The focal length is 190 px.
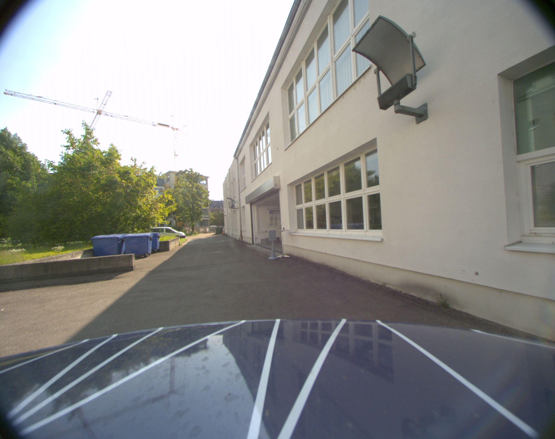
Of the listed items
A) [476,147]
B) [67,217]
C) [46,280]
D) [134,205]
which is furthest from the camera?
[134,205]

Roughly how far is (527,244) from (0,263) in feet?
41.2

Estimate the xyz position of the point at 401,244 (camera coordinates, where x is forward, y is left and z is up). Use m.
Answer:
(3.56, -2.24, -0.41)

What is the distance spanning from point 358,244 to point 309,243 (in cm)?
218

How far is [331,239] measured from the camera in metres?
6.06

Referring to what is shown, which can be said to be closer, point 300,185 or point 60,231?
point 300,185

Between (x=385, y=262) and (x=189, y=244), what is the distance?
20.3 meters

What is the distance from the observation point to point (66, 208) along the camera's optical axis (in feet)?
39.7

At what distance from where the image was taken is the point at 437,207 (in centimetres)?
297

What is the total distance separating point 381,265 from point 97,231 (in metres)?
17.0

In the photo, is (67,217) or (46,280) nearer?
(46,280)

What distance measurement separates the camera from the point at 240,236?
19.7 metres

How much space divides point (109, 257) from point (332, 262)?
11.3m

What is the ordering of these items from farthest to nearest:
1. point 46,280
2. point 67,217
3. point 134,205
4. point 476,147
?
point 134,205, point 67,217, point 46,280, point 476,147

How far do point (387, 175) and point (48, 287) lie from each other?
944cm

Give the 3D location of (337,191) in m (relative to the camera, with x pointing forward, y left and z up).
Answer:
(9.36, -2.81, 1.45)

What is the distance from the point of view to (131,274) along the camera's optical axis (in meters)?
6.70

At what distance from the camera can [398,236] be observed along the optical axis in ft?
11.8

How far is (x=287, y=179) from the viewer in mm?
8288

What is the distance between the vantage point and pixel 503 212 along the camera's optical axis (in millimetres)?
2318

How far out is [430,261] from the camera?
3.09m

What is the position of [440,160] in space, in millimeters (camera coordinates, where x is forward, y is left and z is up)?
(2899, -2412, 903)
